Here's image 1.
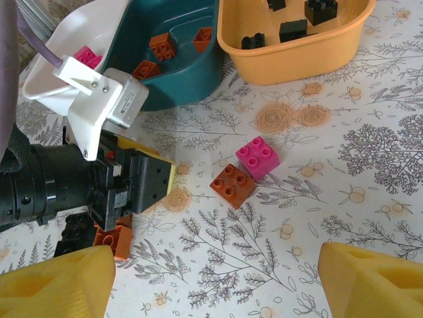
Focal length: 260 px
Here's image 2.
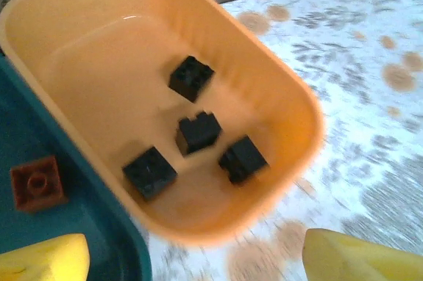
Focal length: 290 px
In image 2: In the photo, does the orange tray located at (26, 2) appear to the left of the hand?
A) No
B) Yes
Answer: B
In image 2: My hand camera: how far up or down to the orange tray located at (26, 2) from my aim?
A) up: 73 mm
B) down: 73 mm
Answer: A
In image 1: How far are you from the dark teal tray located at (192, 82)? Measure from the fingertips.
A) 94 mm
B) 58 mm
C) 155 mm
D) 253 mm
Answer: D
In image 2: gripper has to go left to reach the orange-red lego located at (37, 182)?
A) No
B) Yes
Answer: B
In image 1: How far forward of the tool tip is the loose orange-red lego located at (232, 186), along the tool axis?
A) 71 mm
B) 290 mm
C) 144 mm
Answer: C
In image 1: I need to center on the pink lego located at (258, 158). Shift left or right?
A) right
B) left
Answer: A
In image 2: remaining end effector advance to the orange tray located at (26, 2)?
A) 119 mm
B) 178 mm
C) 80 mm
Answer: B
